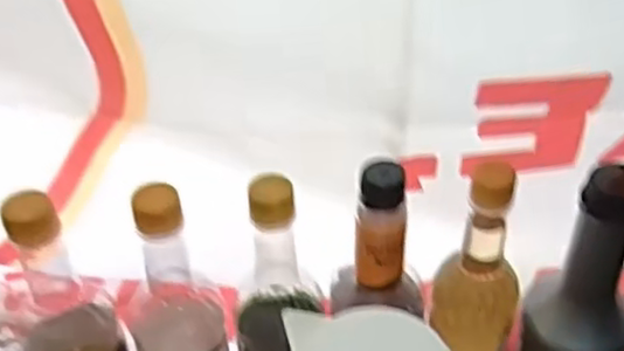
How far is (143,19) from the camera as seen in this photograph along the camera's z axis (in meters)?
0.436

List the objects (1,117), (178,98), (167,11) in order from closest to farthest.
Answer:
(167,11) < (178,98) < (1,117)

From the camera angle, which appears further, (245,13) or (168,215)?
(168,215)

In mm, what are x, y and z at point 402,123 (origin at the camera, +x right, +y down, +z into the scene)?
(58, -33, 515)

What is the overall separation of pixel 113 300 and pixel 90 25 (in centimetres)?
24.1

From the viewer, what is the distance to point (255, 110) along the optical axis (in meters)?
0.510

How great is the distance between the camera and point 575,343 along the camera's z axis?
1.911 feet

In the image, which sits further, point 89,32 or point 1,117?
point 1,117

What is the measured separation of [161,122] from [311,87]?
0.105 meters

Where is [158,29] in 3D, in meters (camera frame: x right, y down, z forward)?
(-0.081, -0.077, 0.444)

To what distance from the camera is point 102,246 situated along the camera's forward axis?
61.8 centimetres

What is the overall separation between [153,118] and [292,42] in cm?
11.7

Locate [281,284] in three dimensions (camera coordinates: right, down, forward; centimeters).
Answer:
(-2.1, 7.6, 56.1)

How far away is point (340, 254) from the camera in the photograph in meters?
0.607

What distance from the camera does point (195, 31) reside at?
1.468 ft

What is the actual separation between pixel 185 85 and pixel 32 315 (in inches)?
8.51

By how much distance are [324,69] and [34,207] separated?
195 millimetres

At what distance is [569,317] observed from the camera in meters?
0.580

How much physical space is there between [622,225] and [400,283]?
162 mm

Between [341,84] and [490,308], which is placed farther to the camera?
[490,308]

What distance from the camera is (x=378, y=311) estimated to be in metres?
0.469

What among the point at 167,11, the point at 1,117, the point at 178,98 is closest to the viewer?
the point at 167,11

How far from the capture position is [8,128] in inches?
22.10
